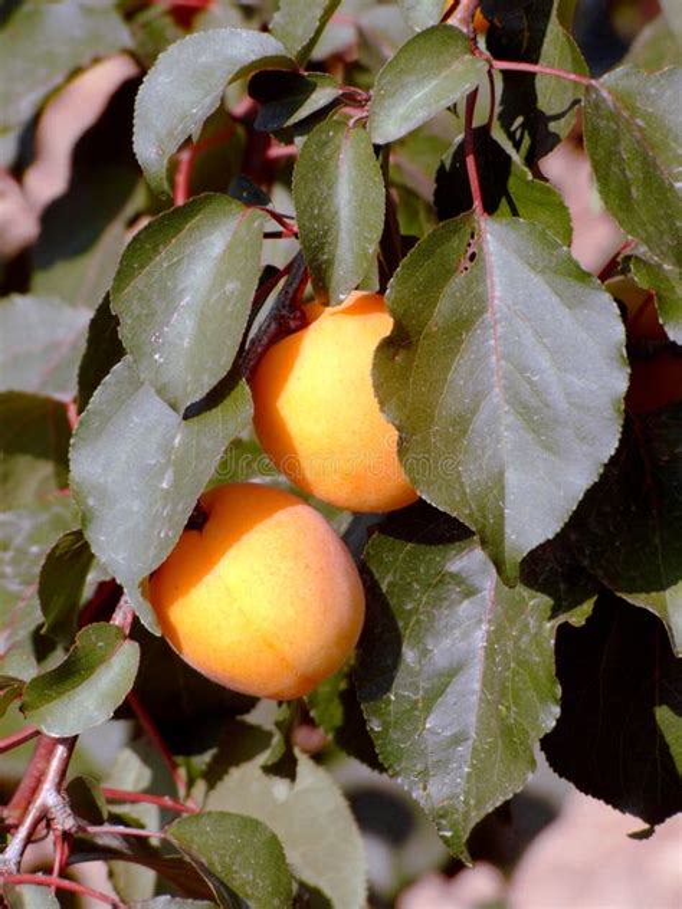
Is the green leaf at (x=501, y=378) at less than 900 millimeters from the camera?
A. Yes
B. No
A. Yes
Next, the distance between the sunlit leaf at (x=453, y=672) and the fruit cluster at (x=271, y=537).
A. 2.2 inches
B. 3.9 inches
A. 2.2 inches
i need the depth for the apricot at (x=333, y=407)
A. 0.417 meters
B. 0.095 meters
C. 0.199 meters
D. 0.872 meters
A. 0.417 meters
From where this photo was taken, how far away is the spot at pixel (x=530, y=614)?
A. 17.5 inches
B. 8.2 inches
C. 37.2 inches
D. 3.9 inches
A. 17.5 inches
